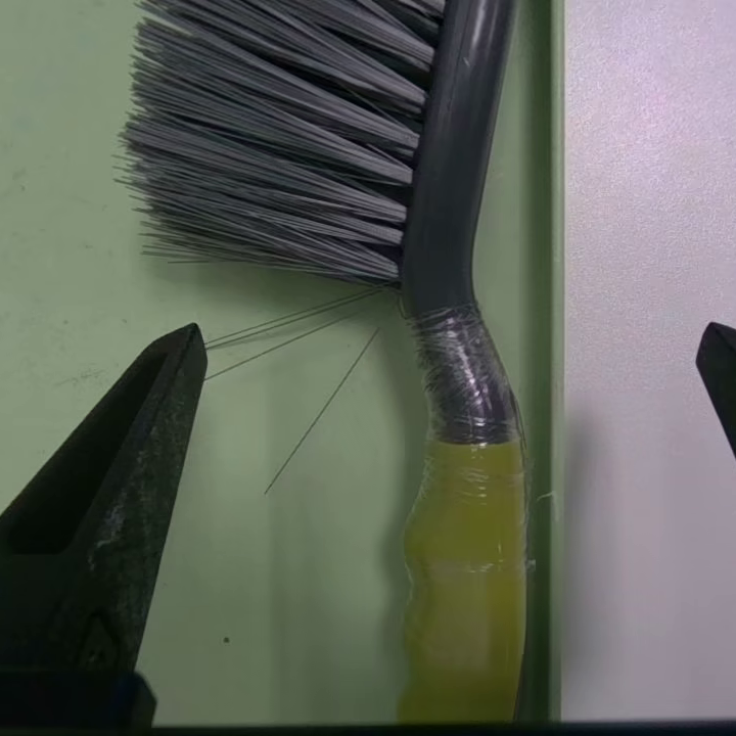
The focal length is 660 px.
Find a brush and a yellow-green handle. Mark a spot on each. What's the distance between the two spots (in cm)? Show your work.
Brush: at (311, 124), depth ≈ 13.8 cm
Yellow-green handle: at (466, 545), depth ≈ 13.6 cm
Gap across the image ≈ 9.4 cm
Depth gap = 13.8 − 13.6 = 0.2 cm
Straight-line distance = √(gap across the image² + depth gap²) = √(9.4² + 0.2²) = 9.4 cm
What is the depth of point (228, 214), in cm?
14.4
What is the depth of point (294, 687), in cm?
17.5
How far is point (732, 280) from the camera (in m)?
0.170
